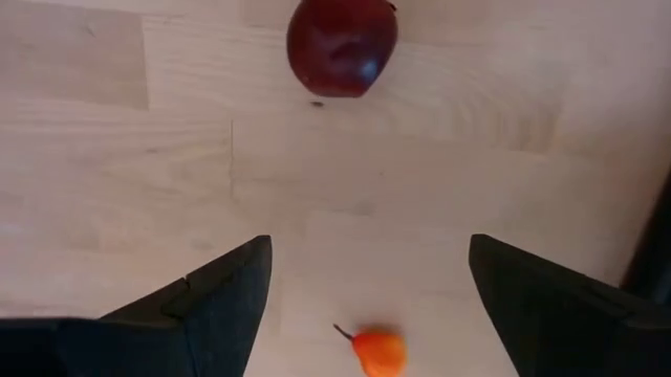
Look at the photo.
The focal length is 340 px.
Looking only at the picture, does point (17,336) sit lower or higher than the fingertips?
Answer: lower
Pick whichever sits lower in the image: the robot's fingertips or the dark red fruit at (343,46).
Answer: the robot's fingertips
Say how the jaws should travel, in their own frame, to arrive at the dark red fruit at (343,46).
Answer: left by 0.8 centimetres; up by 6.2 centimetres; forward by 5.3 centimetres
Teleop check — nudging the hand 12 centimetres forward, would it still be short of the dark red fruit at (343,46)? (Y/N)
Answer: N
